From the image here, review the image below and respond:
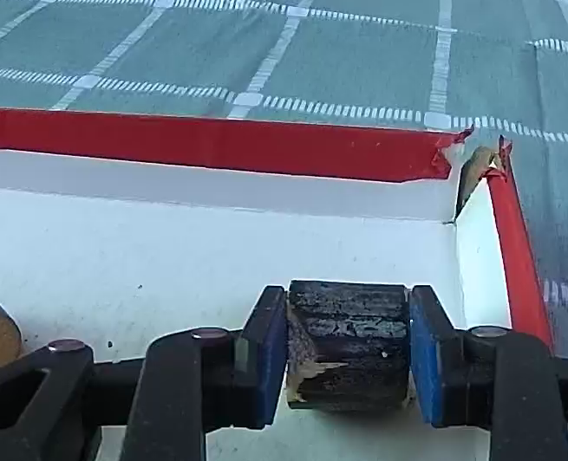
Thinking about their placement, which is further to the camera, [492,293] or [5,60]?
[5,60]

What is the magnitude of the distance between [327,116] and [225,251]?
0.353 feet

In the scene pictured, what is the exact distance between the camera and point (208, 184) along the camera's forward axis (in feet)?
0.790

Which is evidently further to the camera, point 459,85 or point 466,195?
point 459,85

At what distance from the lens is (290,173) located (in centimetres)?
23.5

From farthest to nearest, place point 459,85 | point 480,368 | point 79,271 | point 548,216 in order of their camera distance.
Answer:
point 459,85, point 548,216, point 79,271, point 480,368

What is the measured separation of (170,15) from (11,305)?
25.6 cm

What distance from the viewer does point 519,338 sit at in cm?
9.4

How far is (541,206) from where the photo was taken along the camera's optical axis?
0.250 meters

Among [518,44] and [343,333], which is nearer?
[343,333]

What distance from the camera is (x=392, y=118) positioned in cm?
30.6

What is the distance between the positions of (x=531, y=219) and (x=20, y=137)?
0.206m

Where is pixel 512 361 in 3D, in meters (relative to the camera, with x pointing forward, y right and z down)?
(0.088, 0.032, 0.019)

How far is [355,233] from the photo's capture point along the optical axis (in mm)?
234

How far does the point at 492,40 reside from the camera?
373mm

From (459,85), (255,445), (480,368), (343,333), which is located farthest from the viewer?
(459,85)

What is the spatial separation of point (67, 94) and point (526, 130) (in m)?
0.237

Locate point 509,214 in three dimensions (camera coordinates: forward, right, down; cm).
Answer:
(19.5, 7.1, -0.4)

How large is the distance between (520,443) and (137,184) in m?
0.200

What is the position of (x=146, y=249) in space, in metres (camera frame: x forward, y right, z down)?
(0.229, -0.049, 0.007)

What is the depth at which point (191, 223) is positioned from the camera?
239mm

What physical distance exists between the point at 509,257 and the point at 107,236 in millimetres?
140

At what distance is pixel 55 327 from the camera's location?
0.661ft
